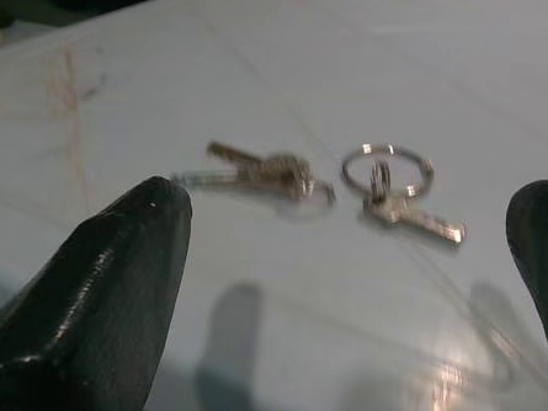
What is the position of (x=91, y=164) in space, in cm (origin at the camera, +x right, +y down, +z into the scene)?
(-7.9, -1.8, 22.4)

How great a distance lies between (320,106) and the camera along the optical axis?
0.893 feet

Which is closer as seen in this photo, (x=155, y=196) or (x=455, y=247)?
(x=155, y=196)

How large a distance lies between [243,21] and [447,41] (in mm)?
166

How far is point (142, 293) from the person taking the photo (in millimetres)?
77

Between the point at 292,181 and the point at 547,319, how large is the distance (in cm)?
12.7

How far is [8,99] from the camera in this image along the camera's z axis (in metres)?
0.278

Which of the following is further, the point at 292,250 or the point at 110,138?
the point at 110,138

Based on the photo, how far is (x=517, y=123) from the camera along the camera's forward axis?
0.841 ft

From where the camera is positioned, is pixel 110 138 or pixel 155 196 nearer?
pixel 155 196

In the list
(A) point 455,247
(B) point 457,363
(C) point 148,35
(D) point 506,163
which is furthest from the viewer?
(C) point 148,35

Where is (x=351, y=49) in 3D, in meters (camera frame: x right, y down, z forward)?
(0.056, -0.113, 0.355)

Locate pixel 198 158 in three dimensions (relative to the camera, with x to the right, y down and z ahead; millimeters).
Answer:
(-33, -21, 226)

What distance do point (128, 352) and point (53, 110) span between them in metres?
0.227

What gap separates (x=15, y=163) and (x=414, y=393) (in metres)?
0.187

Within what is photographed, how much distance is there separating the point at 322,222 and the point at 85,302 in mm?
132

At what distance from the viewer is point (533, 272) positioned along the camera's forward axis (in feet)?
0.304

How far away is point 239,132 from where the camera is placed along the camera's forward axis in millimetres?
246

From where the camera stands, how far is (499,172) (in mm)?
213

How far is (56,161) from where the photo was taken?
0.226 metres

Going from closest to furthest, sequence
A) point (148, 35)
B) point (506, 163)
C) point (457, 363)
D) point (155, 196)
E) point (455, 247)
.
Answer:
point (155, 196) < point (457, 363) < point (455, 247) < point (506, 163) < point (148, 35)

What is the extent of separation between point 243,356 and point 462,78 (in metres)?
0.246

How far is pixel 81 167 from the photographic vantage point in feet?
0.728
